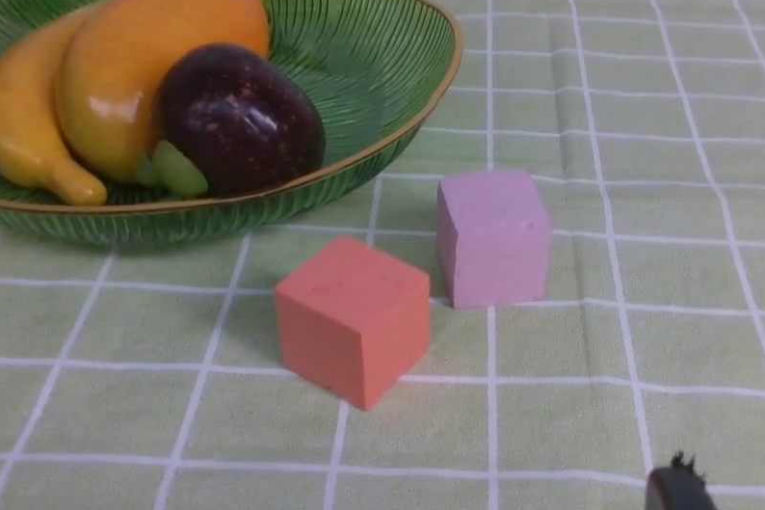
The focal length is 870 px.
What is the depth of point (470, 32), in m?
0.48
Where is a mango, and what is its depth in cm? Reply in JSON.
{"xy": [189, 6], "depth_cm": 36.1}
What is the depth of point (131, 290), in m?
0.32
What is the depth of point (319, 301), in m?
0.27
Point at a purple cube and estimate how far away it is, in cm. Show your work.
Location: (493, 223)
Opposite edges: (488, 171), (500, 305)
Size in pixels = √((500 − 488)² + (305 − 171)²) = 135 px
Actual size ≈ 4.9 cm
Depth = focal length × actual size / size in pixels = 870 × 4.9 / 135 = 31.6 cm
